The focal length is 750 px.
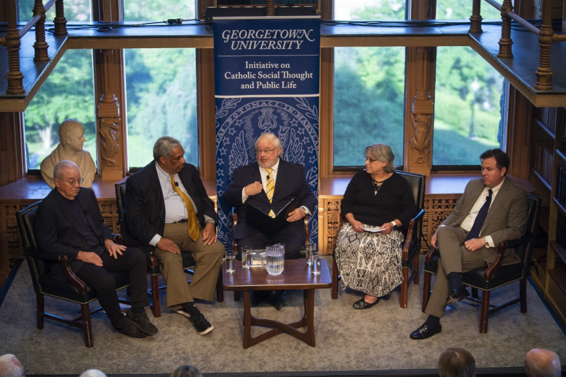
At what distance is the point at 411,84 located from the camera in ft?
24.6

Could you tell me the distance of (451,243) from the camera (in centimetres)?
551

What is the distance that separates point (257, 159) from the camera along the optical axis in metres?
6.04

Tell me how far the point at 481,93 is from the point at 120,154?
3724mm

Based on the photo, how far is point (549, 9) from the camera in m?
4.87

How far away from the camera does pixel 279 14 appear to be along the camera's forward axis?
614cm

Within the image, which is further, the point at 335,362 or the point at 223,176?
the point at 223,176

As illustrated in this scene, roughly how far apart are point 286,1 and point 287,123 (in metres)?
1.58

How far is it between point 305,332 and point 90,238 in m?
1.71

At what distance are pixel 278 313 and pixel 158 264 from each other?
0.99m

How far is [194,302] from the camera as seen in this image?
5.96 metres

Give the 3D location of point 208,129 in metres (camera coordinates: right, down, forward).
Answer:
(-0.75, -0.58, 7.51)

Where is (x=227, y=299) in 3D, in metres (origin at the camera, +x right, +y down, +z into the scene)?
(-0.44, 0.90, 6.06)

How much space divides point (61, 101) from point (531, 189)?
4.66 m

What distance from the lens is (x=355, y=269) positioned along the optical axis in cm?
586

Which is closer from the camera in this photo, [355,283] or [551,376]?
[551,376]

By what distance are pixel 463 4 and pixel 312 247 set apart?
345cm

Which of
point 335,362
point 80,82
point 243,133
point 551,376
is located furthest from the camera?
point 80,82

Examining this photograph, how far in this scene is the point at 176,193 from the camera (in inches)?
230

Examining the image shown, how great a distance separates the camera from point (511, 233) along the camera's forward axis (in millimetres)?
5488

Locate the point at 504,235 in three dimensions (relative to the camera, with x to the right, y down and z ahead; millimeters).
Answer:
(1612, 344, 5473)

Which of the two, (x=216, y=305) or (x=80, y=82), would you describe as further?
(x=80, y=82)

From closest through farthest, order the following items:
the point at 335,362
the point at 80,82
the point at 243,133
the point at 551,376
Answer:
the point at 551,376 < the point at 335,362 < the point at 243,133 < the point at 80,82
